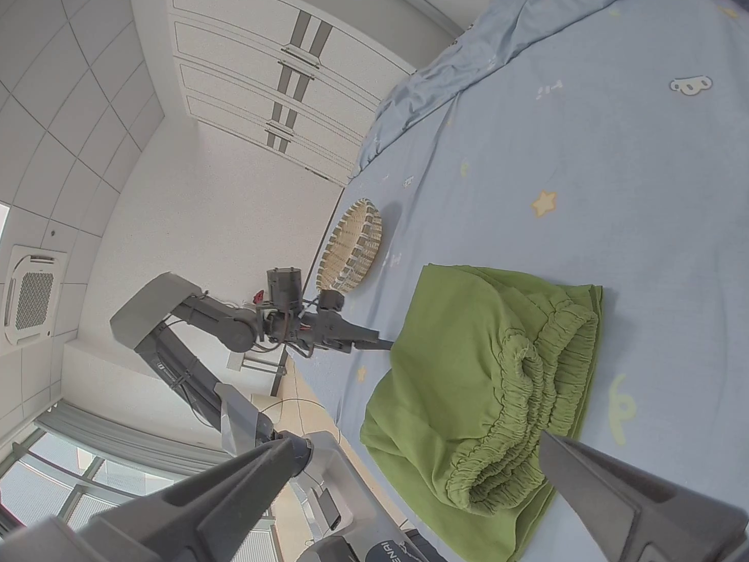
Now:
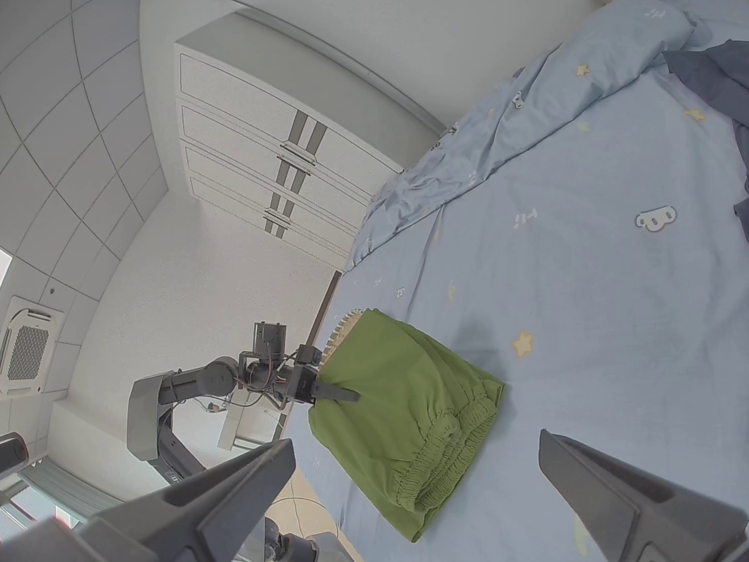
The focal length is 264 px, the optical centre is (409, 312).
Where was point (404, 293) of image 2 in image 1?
[412, 181]
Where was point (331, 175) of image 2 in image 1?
[338, 79]
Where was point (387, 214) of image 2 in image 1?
[397, 110]
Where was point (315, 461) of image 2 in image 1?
[316, 362]
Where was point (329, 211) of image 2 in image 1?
[335, 119]
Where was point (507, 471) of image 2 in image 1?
hidden
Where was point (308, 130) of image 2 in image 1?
[312, 31]
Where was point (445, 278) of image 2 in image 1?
[458, 157]
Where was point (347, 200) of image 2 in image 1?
[355, 106]
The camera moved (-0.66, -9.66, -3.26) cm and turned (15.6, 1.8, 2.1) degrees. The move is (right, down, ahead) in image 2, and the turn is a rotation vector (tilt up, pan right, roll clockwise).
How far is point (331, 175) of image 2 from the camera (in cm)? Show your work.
Match in image 1: (338, 79)
Lens distortion: too large to triangulate
Depth by eye ≈ 150.3 cm
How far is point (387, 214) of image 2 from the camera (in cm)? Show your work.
Match in image 1: (397, 110)
Lens distortion: too large to triangulate
Depth by eye ≈ 101.3 cm
